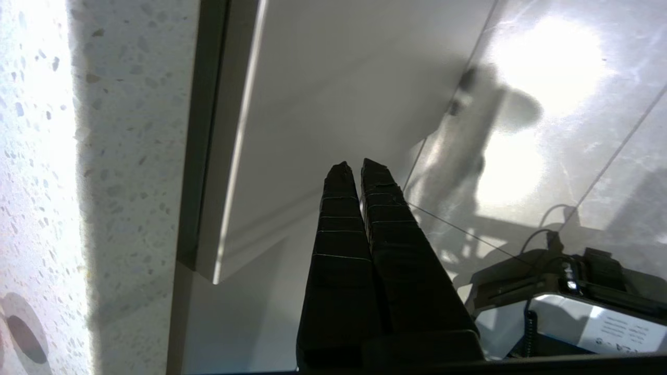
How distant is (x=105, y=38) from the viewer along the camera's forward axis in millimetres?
102

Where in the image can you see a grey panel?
(292,104)

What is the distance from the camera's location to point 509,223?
0.89 metres

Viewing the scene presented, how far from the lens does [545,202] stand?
80.8 centimetres

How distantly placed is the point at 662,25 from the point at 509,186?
398 millimetres

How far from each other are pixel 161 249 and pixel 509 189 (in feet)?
2.81

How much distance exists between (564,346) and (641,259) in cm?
29.0

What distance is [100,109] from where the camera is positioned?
4.41 inches

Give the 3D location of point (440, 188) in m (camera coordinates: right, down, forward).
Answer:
(0.299, -0.007, 0.929)

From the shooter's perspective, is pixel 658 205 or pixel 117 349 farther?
pixel 658 205

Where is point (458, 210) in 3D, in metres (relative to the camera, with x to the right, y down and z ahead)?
(0.348, 0.053, 0.921)

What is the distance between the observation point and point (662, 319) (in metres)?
0.59

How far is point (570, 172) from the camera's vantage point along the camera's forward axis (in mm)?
754

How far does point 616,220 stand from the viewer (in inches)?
28.95

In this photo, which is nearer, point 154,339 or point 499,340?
point 154,339

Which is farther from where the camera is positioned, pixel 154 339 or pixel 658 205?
pixel 658 205

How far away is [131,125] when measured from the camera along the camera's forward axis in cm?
12.3

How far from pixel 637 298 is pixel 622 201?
0.20 meters
